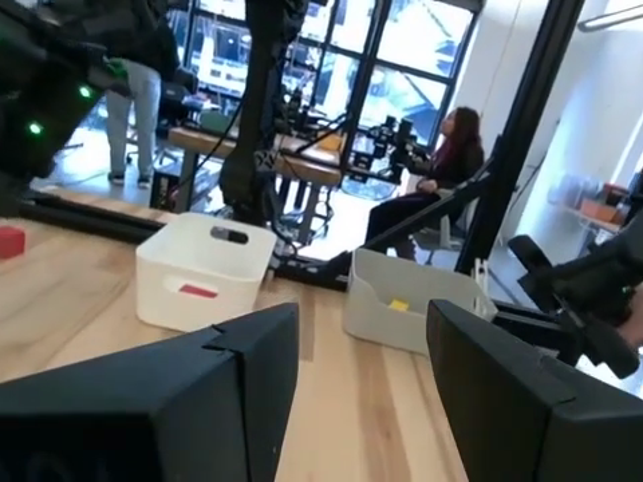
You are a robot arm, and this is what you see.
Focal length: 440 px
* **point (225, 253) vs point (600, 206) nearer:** point (225, 253)
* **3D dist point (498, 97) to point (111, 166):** 3.31m
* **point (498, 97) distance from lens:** 3.81m
